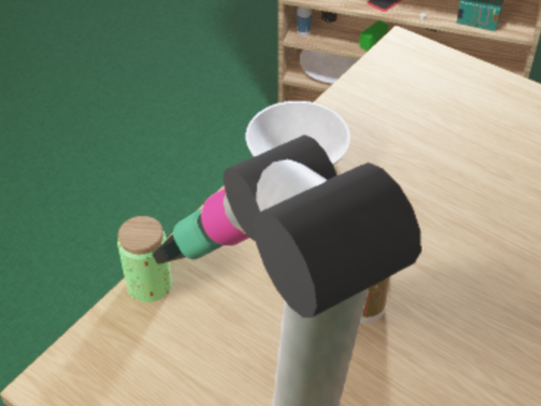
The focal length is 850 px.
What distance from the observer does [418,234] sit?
64.3 cm

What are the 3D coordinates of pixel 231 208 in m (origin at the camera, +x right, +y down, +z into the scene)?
(-0.044, 0.006, 0.955)

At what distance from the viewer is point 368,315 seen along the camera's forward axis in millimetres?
1351

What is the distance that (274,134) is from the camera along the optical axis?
5.345 feet

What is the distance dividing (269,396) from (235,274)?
0.232m

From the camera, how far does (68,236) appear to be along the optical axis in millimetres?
2695

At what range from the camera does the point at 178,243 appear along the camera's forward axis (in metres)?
1.056

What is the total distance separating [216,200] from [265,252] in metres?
0.328

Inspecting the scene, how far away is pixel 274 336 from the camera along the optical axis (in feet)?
4.427

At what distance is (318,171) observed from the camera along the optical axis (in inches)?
35.51

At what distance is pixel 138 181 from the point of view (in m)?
2.854

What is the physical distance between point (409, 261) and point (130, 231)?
0.731m

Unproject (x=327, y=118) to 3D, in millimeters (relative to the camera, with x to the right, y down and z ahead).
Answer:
(107, -160, 1617)

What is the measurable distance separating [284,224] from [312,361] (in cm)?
18.6

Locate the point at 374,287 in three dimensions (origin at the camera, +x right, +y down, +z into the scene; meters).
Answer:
(0.155, 0.127, 1.298)

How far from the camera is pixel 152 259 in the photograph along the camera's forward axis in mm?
1311
